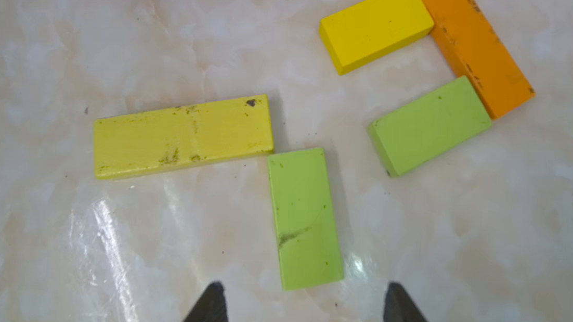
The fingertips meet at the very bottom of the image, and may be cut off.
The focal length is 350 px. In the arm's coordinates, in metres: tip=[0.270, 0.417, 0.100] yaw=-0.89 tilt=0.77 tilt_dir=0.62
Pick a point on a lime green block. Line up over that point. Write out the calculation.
Lime green block: at (298, 171)
Where the gripper would land: (303, 279)
Gap right in the picture ≈ -0.003 m
Gap up in the picture ≈ 0.047 m
Picture right, in the arm's axes = (cos(yaw), sin(yaw)) = (cos(-0.89), sin(-0.89)) = (0.629, -0.777)
Picture up, in the arm's axes = (-sin(yaw), cos(yaw)) = (0.777, 0.629)
Move = gap right × picture right + gap up × picture up = -0.003 × (0.629, -0.777) + 0.047 × (0.777, 0.629) = (0.035, 0.032) m
New position = tip + move = (0.270, 0.417) + (0.035, 0.032) = (0.305, 0.449) m
Distance to move = √(0.035² + 0.032²) = 0.047 m
Lined up already (within 0.02 m)? 0.047 ≥ 0.02, so no
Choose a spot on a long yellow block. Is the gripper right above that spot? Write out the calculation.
Long yellow block: at (212, 132)
Where the gripper would land: (303, 279)
Gap right in the picture ≈ -0.047 m
Gap up in the picture ≈ 0.064 m
Picture right, in the arm's axes = (cos(yaw), sin(yaw)) = (cos(-0.89), sin(-0.89)) = (0.629, -0.777)
Picture up, in the arm's axes = (-sin(yaw), cos(yaw)) = (0.777, 0.629)
Move = gap right × picture right + gap up × picture up = -0.047 × (0.629, -0.777) + 0.064 × (0.777, 0.629) = (0.020, 0.077) m
New position = tip + move = (0.270, 0.417) + (0.020, 0.077) = (0.290, 0.494) m
Distance to move = √(0.020² + 0.077²) = 0.080 m
Lined up (within 0.02 m)? 0.080 ≥ 0.02, so no
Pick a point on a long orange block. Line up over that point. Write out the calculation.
Long orange block: at (468, 41)
Where the gripper would land: (303, 279)
Gap right in the picture ≈ 0.093 m
Gap up in the picture ≈ 0.118 m
Picture right, in the arm's axes = (cos(yaw), sin(yaw)) = (cos(-0.89), sin(-0.89)) = (0.629, -0.777)
Picture up, in the arm's axes = (-sin(yaw), cos(yaw)) = (0.777, 0.629)
Move = gap right × picture right + gap up × picture up = 0.093 × (0.629, -0.777) + 0.118 × (0.777, 0.629) = (0.150, 0.002) m
New position = tip + move = (0.270, 0.417) + (0.150, 0.002) = (0.420, 0.419) m
Distance to move = √(0.150² + 0.002²) = 0.150 m
Lined up already (within 0.02 m)? 0.150 ≥ 0.02, so no
